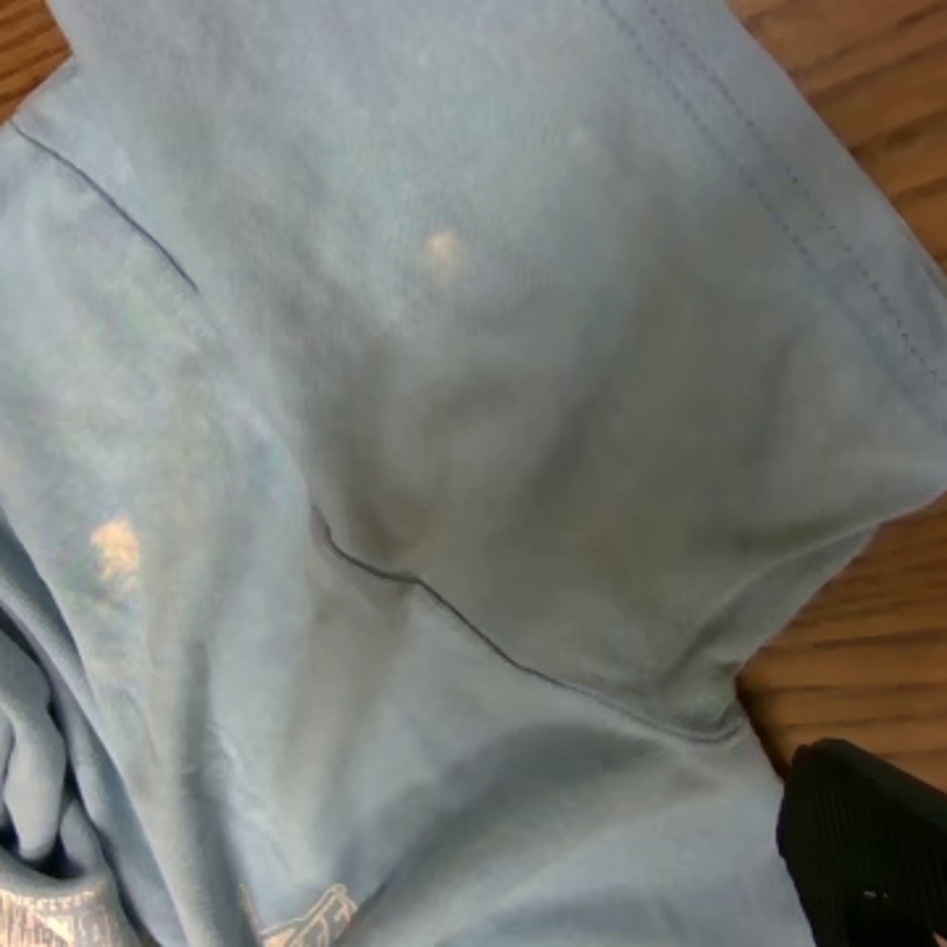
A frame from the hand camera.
Determine the displacement, expressed in the gripper frame, that brings the fingertips to the T-shirt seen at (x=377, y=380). Report lengths in metres. Answer: Left: 0.002 m; up: 0.012 m; forward: 0.104 m.
